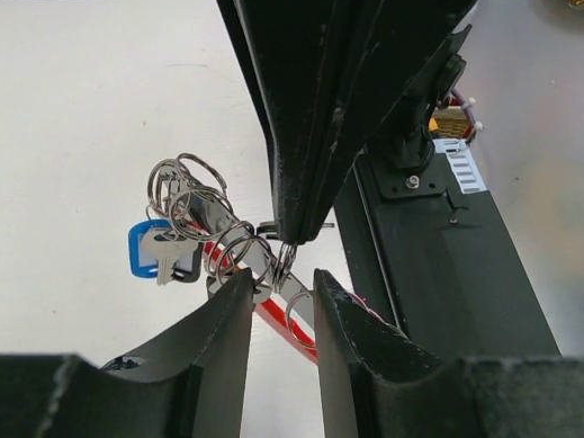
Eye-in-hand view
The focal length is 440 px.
Tell me the distance between the camera and the spot at pixel x=305, y=154. Answer in centimeters. Round it. Answer in JSON. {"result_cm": 11}
Of the two, the spot at pixel x=530, y=88 and the spot at pixel x=421, y=24, which is closest to the camera? Answer in JSON. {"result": "spot at pixel x=421, y=24"}
Find how much deeper the spot at pixel x=100, y=109 is than the spot at pixel x=436, y=104 in this image. Answer in centimeters. Round it. Answer in JSON. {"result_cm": 8}
How far is the spot at pixel x=530, y=88 from the spot at pixel x=43, y=152 (centimeters)? Round it. Answer in JSON. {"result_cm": 56}
I'd like the distance from the camera to the spot at pixel x=43, y=152. Answer in centimeters. Round it. Answer in JSON. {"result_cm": 45}
